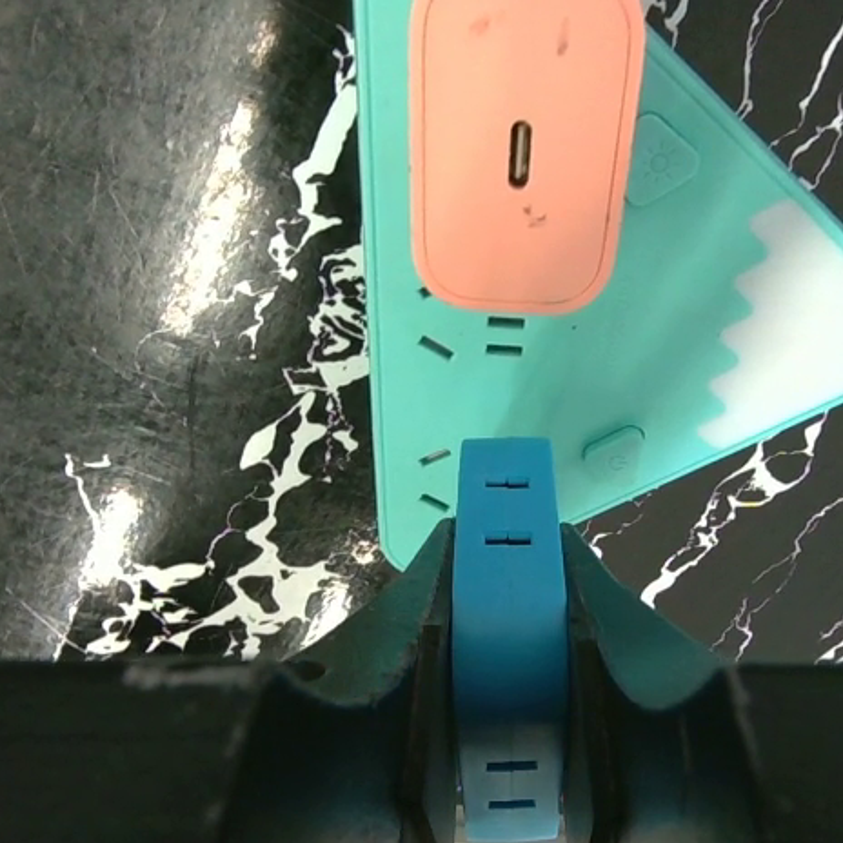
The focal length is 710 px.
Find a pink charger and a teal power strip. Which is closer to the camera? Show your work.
Pink charger: at (527, 86), depth ≈ 8.3 cm
Teal power strip: at (745, 317), depth ≈ 14.3 cm
Comparison: 8.3 < 14.3
Answer: pink charger
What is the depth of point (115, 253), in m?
0.155
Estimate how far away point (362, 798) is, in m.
0.060
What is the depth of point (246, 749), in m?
0.039
